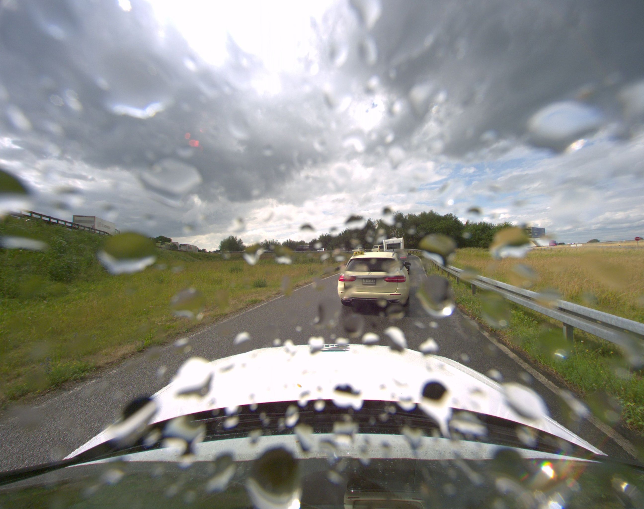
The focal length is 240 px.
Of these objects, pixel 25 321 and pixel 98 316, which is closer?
pixel 25 321

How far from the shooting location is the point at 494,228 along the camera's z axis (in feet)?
208

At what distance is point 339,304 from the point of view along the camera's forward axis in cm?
584

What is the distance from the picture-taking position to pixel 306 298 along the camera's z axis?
788cm

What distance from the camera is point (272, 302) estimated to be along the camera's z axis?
733cm

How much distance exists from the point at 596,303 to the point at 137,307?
493 inches

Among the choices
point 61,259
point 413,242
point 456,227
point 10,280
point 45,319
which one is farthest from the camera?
point 413,242

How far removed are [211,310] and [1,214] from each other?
22821 millimetres

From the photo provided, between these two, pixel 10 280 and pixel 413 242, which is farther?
pixel 413 242

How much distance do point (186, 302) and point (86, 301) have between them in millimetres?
3111

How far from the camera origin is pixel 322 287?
10.2m

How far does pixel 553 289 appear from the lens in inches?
312

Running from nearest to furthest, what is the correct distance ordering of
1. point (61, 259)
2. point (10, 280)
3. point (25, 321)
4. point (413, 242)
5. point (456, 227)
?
point (25, 321), point (10, 280), point (61, 259), point (456, 227), point (413, 242)

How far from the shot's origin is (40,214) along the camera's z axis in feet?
79.6

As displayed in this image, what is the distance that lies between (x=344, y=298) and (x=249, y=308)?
2786 mm

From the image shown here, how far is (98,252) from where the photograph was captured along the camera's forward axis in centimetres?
2252

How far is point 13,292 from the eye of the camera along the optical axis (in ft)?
24.7

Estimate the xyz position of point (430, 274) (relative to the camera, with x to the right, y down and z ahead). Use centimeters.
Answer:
(551, 111, 1277)

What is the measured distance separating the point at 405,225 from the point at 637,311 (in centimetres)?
6650

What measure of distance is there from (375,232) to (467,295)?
2720 inches

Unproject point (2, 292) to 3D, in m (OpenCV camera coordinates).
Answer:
(-10.12, 1.21, 7.53)

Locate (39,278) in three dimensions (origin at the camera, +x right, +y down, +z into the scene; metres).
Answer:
(-11.92, 1.05, 10.01)

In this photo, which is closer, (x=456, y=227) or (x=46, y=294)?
(x=46, y=294)
